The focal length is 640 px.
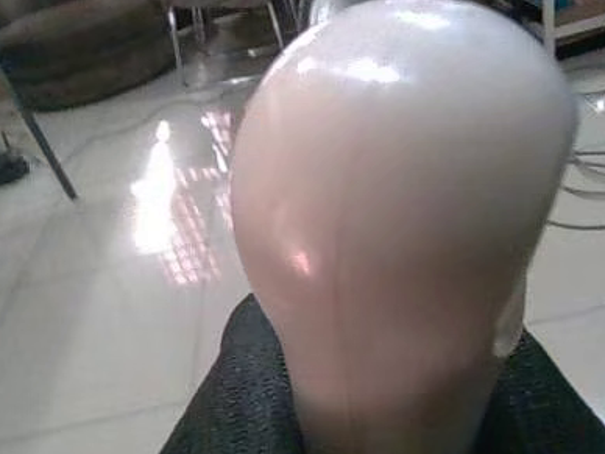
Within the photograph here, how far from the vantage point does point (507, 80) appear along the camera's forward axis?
70 millimetres

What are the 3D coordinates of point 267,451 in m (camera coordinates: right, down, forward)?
(-0.003, 0.022, 0.062)

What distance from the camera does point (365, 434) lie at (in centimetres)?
6.0

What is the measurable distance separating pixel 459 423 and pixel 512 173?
0.090ft

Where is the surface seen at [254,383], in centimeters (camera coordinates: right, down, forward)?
(-0.5, 1.7, 6.6)

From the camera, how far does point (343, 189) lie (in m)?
0.068

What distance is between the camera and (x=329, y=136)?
2.72 inches

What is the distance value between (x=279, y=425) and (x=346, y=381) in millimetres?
10

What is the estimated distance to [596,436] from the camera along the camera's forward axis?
0.065 meters

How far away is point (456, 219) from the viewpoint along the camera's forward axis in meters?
0.068

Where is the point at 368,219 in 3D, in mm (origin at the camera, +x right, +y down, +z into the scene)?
(7, -1, 68)

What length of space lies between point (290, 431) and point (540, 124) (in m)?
0.043

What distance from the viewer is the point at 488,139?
0.223 ft

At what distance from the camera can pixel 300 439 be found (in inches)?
2.56

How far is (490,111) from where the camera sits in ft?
0.224
